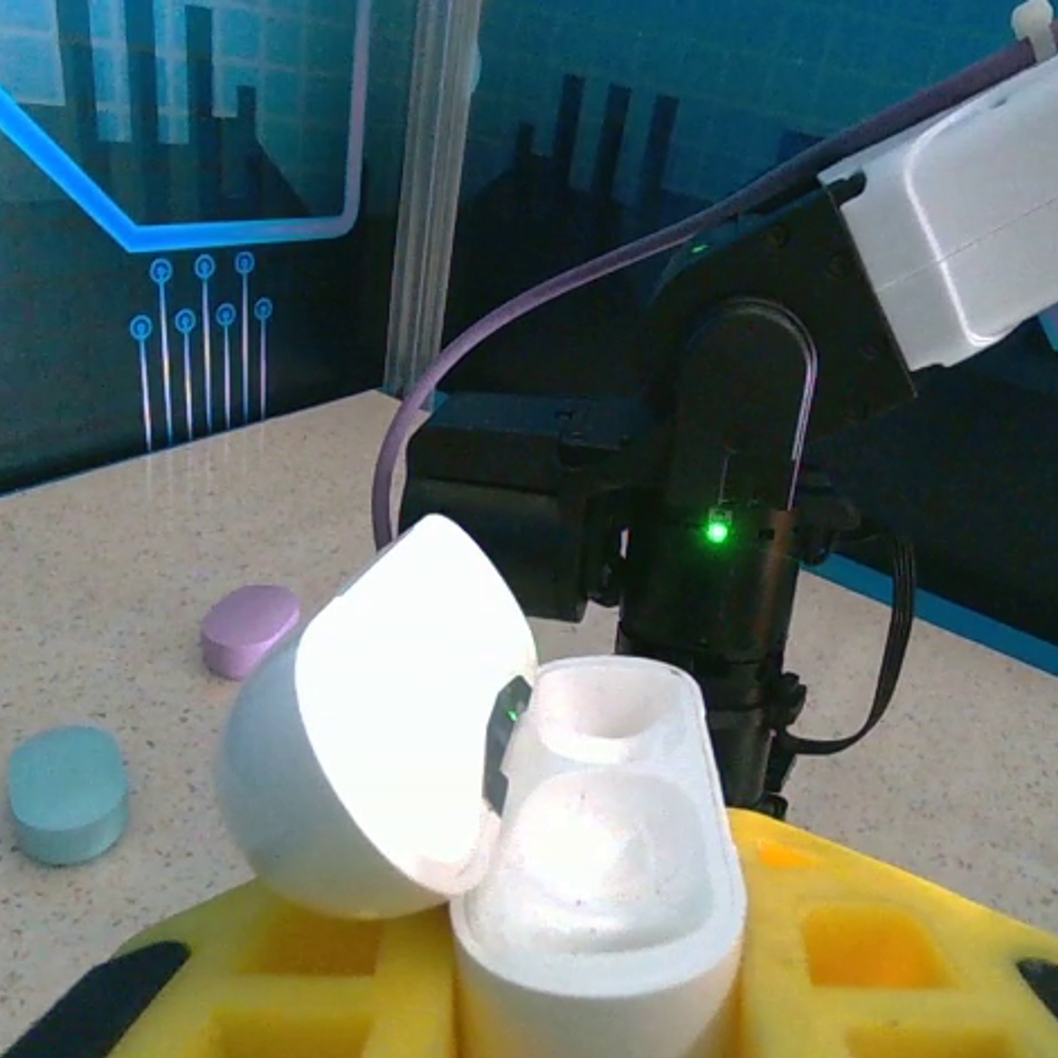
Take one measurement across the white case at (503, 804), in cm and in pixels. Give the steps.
Real size ≈ 3.8 cm
Endpoints: (309, 621), (730, 1018)
Size in the image = sqrt((730 - 309)^2 + (1018 - 621)^2) = 579 px
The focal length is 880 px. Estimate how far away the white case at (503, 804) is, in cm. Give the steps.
Distance = focal length * real size / size in the image = 880 * 3.8 / 579 = 5.8 cm
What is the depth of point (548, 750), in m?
0.08
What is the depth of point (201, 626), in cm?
48.2
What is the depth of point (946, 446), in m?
0.66
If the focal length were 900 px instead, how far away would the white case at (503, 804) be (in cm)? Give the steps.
Distance = focal length * real size / size in the image = 900 * 3.8 / 579 = 5.9 cm
